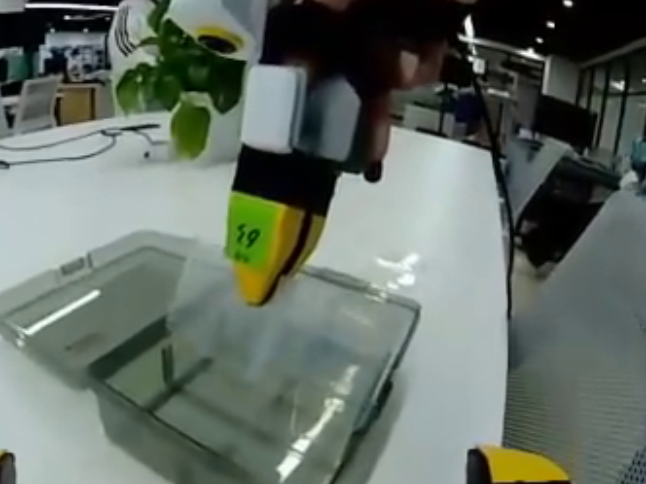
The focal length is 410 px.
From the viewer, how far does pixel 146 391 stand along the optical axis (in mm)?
188

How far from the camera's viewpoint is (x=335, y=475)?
12.8 cm

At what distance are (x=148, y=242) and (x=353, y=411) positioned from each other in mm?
214

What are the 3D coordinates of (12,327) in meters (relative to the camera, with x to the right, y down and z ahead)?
(-0.175, 0.047, 0.182)

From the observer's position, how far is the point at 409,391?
0.244 meters

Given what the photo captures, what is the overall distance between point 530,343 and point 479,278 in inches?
4.74

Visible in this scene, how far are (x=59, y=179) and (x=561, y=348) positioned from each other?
2.197ft

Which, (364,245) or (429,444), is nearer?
(429,444)

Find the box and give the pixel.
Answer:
(327, 481)

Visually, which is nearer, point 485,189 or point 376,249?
point 376,249

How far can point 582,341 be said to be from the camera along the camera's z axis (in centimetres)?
25.5

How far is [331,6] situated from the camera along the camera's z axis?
138 mm

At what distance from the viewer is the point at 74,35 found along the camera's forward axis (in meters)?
4.336

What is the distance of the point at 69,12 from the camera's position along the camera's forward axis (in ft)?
13.691

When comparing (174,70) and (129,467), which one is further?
(174,70)

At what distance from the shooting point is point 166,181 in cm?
57.0

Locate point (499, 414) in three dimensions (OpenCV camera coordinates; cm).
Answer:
(12.0, 10.7, 23.3)

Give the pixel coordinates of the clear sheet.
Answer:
[277, 325]

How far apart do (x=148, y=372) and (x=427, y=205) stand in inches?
21.72
